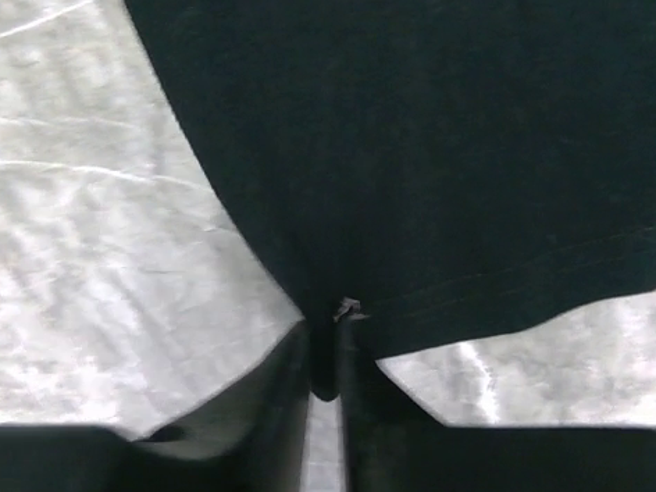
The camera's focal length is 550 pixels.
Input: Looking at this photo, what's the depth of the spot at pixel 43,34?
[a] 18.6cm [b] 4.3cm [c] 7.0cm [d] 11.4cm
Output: [d] 11.4cm
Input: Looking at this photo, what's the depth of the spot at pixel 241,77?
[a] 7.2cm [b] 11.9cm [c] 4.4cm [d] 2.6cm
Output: [b] 11.9cm
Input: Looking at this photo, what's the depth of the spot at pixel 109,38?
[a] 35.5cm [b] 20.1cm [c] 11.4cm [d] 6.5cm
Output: [c] 11.4cm
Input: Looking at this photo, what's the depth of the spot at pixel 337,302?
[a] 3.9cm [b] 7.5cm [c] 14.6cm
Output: [c] 14.6cm
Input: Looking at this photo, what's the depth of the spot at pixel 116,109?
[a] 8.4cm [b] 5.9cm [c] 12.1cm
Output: [c] 12.1cm
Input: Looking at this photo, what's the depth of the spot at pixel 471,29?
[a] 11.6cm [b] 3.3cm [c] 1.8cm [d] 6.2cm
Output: [a] 11.6cm
